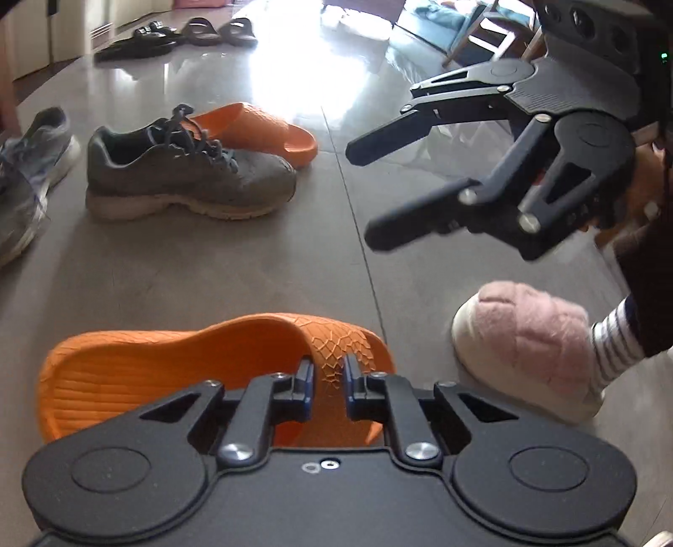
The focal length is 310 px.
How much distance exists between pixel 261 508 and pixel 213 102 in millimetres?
563

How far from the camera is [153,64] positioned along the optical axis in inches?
20.52

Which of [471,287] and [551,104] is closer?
[551,104]

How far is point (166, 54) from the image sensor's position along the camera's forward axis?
1.894ft

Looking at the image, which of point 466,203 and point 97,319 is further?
point 97,319

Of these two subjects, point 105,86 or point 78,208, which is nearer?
point 78,208

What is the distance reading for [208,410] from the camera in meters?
0.08

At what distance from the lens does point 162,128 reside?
21.9cm

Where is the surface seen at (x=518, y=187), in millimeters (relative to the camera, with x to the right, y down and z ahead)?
(65, -35, 91)

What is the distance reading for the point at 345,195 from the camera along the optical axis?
366 millimetres

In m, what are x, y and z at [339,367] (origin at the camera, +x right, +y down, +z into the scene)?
(0.003, 0.032, 0.130)

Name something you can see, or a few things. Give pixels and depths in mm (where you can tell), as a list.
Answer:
- grey tiled floor [210, 261]: 267 mm
- grey sneaker [30, 168]
- orange slide [210, 370]
- pink fluffy slipper [525, 345]

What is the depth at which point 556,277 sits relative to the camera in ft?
1.38

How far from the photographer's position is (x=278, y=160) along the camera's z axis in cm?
30.5

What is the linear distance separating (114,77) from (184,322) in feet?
2.19

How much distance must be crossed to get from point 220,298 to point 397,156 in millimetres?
362

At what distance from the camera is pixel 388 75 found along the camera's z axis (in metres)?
0.79

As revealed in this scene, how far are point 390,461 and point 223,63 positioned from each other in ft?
2.65
